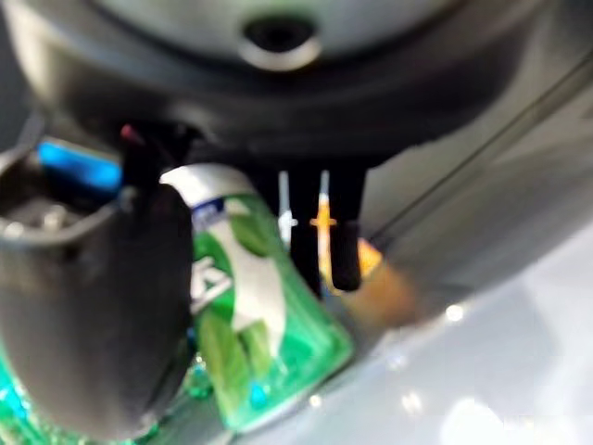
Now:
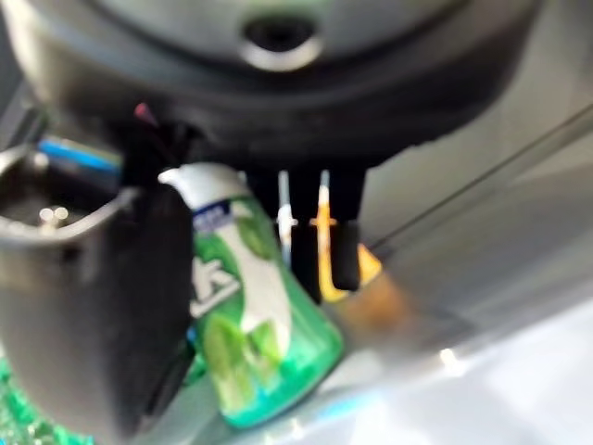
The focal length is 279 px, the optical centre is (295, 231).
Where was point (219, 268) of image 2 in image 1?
moved
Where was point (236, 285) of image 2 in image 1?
moved
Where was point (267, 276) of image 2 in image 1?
moved
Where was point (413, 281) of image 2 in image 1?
[408, 271]
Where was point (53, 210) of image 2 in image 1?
moved
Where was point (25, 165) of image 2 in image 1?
on the gripper
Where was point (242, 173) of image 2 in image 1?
on the gripper
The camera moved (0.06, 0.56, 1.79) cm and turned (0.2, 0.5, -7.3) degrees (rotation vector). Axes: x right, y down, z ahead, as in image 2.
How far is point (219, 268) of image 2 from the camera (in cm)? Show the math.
Same point in image 1: it moved, so can't triangulate
Estimated depth ≈ 7.5 cm
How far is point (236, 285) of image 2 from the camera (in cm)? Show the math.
Same point in image 1: it moved, so can't triangulate
Estimated depth ≈ 7.5 cm
